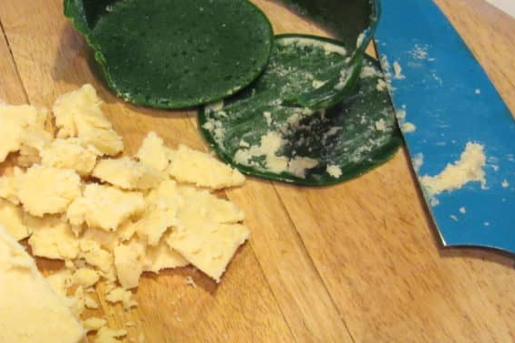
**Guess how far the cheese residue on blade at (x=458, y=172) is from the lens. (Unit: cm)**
29.0

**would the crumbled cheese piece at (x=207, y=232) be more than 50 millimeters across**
nope

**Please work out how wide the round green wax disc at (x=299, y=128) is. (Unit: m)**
0.063

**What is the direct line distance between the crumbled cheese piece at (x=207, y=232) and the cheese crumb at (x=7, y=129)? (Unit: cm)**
6.9

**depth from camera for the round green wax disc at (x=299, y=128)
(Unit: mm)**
311

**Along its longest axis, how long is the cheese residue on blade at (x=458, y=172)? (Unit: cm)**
2.2

